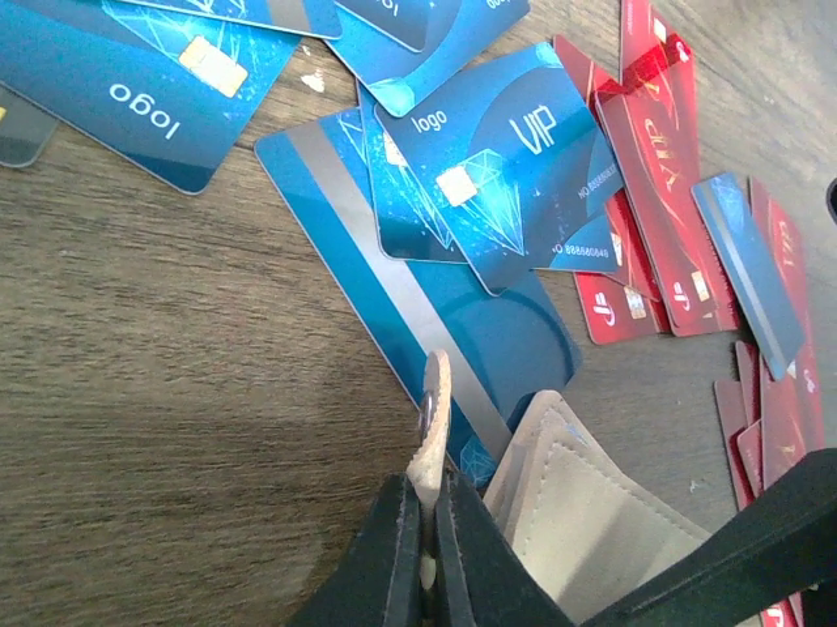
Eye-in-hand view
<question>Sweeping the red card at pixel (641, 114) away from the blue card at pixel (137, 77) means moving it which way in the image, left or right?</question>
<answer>right</answer>
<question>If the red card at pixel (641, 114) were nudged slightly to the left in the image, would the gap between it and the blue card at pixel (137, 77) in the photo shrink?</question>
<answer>yes</answer>
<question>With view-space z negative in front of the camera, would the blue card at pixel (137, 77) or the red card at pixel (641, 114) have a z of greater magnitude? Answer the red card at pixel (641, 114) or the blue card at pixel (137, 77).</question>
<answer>the red card</answer>
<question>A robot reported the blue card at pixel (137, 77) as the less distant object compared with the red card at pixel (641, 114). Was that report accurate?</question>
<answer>yes</answer>
